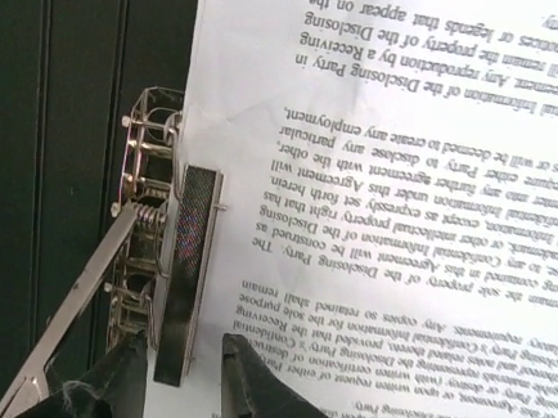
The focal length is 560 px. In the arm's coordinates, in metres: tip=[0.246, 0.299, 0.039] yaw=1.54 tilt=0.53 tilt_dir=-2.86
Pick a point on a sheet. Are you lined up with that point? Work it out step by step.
Sheet: at (471, 126)
Where the gripper would land: (191, 322)
Error right in the image ≈ 0.069 m
Error up in the image ≈ 0.056 m
Image right, in the arm's axes = (cos(yaw), sin(yaw)) = (cos(1.54), sin(1.54)) = (0.031, 1.000)
Image up, in the arm's axes = (-sin(yaw), cos(yaw)) = (-1.000, 0.031)
Move = error right · image right + error up · image up = 0.069 · (0.031, 1.000) + 0.056 · (-1.000, 0.031) = (-0.054, 0.071) m
New position = tip + move = (0.246, 0.299) + (-0.054, 0.071) = (0.192, 0.370) m
Distance to move = √((-0.054)² + 0.071²) = 0.089 m
Lined up (within 0.02 m)? 0.089 ≥ 0.02, so no
